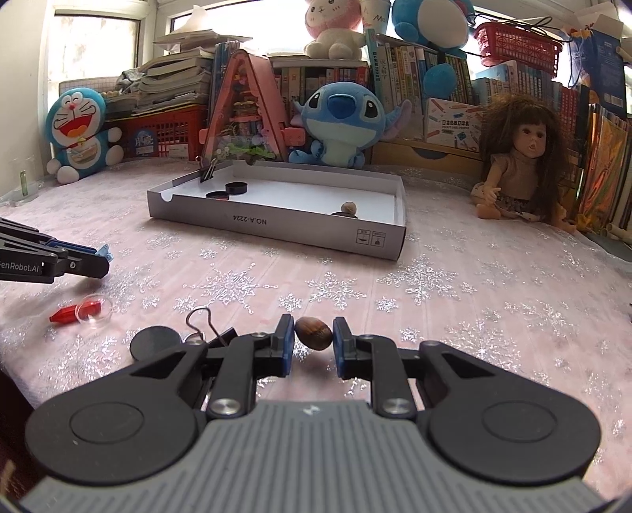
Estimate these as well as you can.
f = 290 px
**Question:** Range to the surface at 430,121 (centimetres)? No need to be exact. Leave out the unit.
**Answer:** 52

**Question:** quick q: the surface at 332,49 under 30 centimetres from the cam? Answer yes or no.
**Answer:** No.

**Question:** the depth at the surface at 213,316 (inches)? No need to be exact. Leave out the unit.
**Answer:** 8

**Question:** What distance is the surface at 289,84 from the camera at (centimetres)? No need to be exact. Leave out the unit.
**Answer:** 57

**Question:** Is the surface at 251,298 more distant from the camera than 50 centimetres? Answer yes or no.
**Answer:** No.

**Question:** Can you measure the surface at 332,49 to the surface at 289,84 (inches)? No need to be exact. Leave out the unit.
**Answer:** 5

